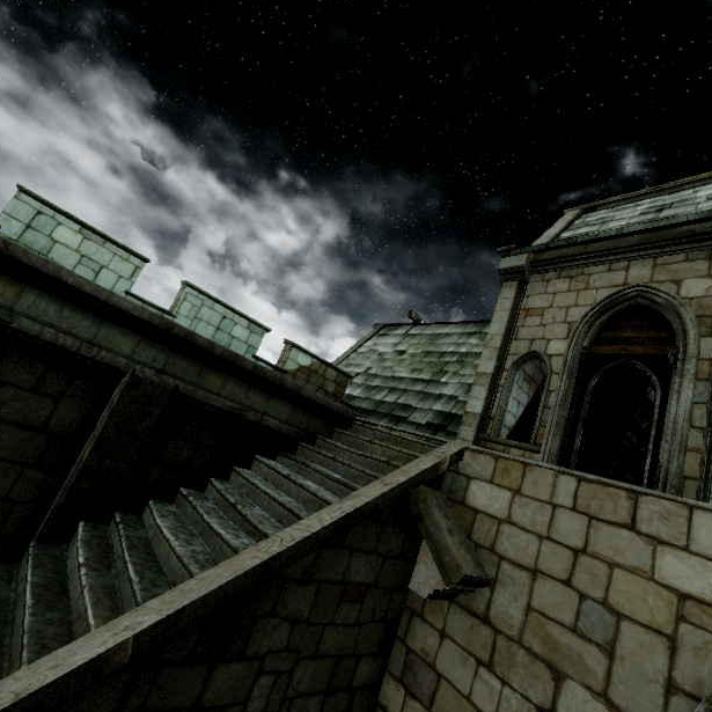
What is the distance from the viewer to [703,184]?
874cm

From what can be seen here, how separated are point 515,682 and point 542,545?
1271 millimetres

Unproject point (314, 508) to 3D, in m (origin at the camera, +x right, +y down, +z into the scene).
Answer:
(-0.50, 1.83, 4.40)

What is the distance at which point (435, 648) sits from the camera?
4195mm

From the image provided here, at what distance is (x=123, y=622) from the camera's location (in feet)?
8.86

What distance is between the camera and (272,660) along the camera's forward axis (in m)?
3.50

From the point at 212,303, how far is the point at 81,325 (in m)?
4.71

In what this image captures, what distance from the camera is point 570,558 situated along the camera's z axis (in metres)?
3.70

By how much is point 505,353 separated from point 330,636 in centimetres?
607

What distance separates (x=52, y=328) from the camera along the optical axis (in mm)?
4217

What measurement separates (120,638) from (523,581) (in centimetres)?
367

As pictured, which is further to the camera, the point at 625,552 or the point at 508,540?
the point at 508,540

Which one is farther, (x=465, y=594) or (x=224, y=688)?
(x=465, y=594)

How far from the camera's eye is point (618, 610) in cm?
330

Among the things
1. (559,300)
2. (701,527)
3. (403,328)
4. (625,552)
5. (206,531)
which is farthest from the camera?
(403,328)

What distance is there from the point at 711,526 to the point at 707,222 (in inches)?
213

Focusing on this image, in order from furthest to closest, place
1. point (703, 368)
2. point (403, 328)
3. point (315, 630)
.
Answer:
1. point (403, 328)
2. point (703, 368)
3. point (315, 630)

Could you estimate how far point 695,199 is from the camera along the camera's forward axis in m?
8.16

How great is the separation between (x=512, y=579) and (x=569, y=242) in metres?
6.47

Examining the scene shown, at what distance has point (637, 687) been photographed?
9.90ft

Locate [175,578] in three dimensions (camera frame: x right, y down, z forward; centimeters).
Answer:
(-170, 210, 346)

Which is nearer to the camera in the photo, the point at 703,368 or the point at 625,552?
the point at 625,552

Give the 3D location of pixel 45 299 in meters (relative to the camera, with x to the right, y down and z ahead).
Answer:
(-3.51, -0.64, 4.17)
